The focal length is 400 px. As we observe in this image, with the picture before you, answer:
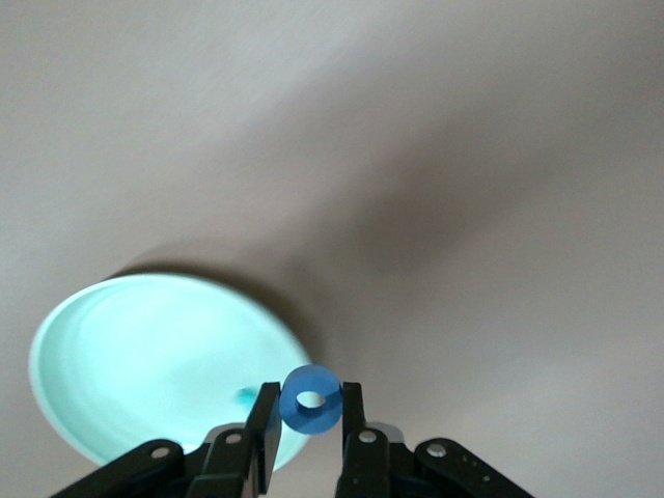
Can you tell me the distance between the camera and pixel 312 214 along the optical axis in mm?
257

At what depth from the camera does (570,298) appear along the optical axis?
0.924 feet

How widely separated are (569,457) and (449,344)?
16.8 centimetres

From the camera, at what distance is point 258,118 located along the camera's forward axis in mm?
234

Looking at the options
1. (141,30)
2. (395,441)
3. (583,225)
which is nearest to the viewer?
(395,441)

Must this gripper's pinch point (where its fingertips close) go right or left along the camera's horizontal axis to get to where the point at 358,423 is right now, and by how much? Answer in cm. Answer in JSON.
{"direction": "right", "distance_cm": 1.8}

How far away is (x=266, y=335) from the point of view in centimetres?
28.4

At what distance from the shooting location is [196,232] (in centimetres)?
26.2

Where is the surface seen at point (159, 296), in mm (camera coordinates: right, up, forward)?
(-120, -29, 274)

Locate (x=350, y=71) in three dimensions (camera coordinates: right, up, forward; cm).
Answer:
(0.8, 10.2, 22.3)

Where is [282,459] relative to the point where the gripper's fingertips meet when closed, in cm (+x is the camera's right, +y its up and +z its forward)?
(-3.0, -9.6, 14.4)

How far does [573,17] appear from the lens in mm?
213

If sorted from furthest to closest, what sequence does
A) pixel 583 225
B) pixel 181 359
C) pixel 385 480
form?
pixel 181 359, pixel 583 225, pixel 385 480

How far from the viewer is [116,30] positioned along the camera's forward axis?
0.215m

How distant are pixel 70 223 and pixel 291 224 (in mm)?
145

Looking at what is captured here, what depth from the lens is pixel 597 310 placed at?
11.25 inches

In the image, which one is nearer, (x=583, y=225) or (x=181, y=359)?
(x=583, y=225)

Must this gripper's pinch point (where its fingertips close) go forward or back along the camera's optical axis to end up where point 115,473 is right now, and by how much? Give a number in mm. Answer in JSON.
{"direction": "back", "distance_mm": 65}

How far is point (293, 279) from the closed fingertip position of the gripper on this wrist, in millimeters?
122

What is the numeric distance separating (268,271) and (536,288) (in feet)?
0.612

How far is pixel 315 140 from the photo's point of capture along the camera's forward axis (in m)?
0.239

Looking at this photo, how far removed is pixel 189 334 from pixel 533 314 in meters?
0.248

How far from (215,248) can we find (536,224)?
211 millimetres

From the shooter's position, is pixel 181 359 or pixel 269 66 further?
pixel 181 359

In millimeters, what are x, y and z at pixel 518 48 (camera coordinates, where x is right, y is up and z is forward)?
(100, 113, 219)

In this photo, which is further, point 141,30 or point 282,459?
point 282,459

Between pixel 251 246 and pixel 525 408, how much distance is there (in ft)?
0.830
